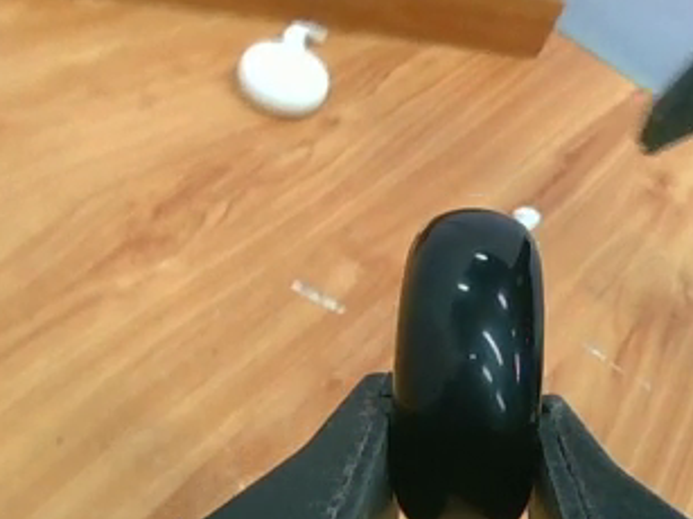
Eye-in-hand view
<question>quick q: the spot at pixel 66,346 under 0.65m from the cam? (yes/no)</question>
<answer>yes</answer>
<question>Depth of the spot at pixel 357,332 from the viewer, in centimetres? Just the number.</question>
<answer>40</answer>
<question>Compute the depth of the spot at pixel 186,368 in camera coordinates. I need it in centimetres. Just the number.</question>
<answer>36</answer>
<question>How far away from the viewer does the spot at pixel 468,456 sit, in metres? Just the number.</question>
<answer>0.11</answer>
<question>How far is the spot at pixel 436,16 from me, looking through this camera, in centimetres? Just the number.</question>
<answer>58</answer>
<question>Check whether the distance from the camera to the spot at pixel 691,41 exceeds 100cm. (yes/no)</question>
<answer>no</answer>
